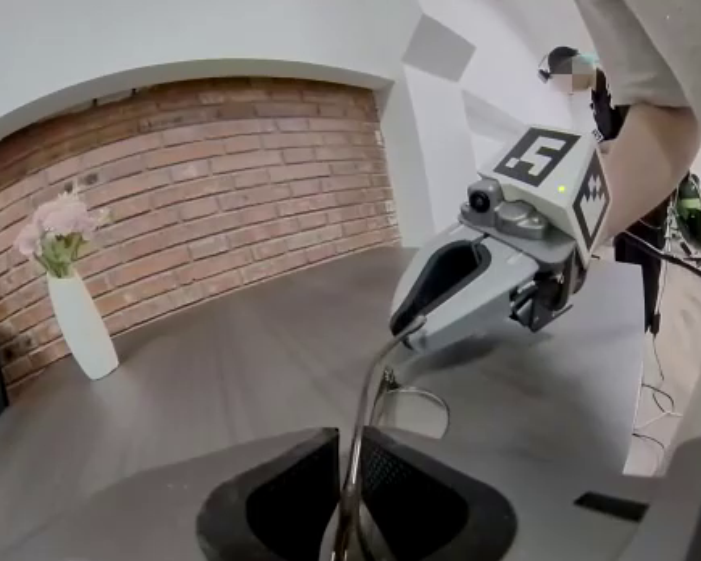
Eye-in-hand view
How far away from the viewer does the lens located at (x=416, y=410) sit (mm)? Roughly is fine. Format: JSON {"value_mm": 159}
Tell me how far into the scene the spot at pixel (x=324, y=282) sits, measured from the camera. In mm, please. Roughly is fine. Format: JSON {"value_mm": 583}
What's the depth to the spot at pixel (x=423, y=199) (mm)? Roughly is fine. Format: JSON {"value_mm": 971}
